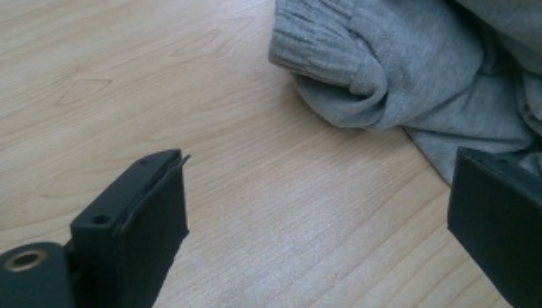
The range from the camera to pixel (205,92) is 0.213 m.
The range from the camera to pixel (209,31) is 0.240 m.
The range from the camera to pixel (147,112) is 0.205 m.
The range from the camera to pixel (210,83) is 0.216 m.
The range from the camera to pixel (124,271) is 0.067 m.
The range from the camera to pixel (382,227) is 0.171 m.
